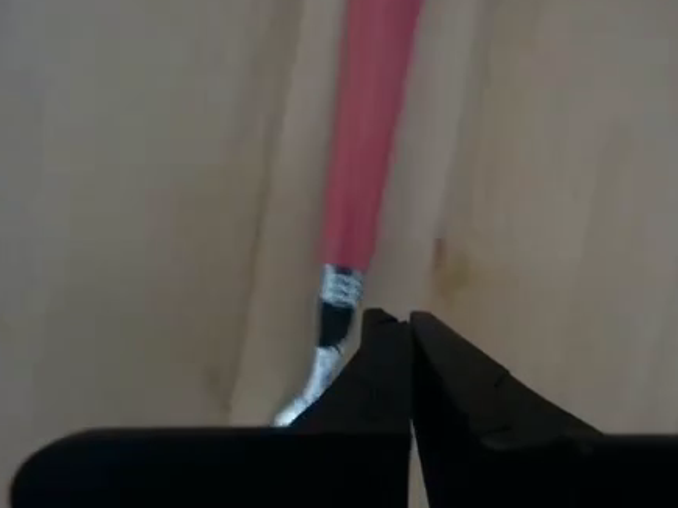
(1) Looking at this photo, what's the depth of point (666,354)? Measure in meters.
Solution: I'd estimate 0.154 m.
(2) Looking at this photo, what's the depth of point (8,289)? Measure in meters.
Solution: I'd estimate 0.119 m.
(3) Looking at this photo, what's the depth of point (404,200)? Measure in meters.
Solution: I'd estimate 0.135 m.
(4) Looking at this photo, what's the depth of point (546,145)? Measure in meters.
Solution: I'd estimate 0.141 m.
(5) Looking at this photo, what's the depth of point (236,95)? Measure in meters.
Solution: I'd estimate 0.125 m.
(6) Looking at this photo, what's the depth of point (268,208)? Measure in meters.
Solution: I'd estimate 0.128 m.
